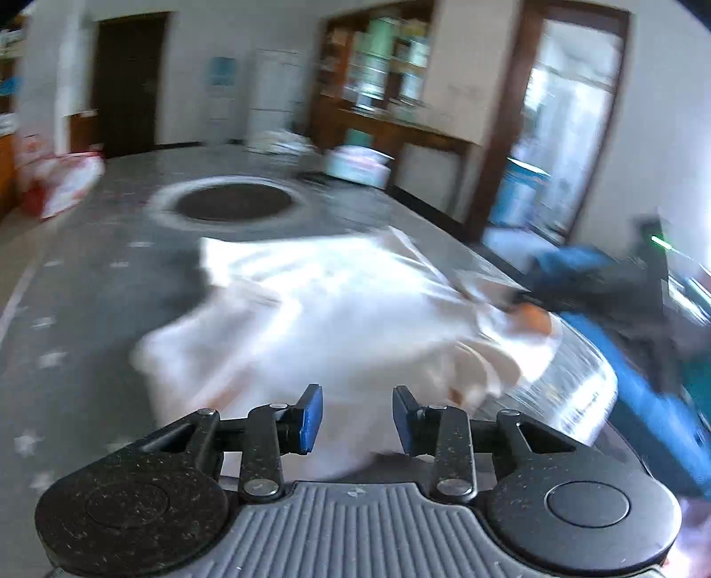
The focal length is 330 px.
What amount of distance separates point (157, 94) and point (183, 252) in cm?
431.6

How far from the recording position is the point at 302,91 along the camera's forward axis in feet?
12.16

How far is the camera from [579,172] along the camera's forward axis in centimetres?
305.9

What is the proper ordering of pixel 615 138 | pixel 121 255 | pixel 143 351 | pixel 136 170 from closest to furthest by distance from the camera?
1. pixel 143 351
2. pixel 121 255
3. pixel 136 170
4. pixel 615 138

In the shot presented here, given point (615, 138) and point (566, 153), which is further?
point (566, 153)

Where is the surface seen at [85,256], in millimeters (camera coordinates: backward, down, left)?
(-327, -74, 368)

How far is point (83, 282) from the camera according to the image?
0.29m

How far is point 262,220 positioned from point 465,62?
235.7cm

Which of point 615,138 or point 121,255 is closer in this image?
point 121,255

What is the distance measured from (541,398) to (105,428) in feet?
1.22

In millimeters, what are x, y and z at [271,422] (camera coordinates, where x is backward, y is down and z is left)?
(-90, 32, 25)

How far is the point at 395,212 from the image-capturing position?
62.5cm

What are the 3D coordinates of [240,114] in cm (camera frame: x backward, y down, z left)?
(-351.8, -254.3, 152.6)

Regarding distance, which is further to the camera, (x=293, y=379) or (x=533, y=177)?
(x=533, y=177)

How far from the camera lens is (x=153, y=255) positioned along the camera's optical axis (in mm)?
354

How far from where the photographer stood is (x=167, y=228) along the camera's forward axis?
16.46 inches

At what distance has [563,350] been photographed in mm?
349

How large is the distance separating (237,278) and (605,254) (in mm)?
1646

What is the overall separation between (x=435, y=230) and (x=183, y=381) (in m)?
0.50

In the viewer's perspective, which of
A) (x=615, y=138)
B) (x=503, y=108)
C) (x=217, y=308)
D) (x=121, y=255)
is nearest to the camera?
(x=217, y=308)

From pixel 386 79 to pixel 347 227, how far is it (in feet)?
10.05

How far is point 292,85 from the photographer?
10.829 ft

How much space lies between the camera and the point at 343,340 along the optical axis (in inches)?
11.41
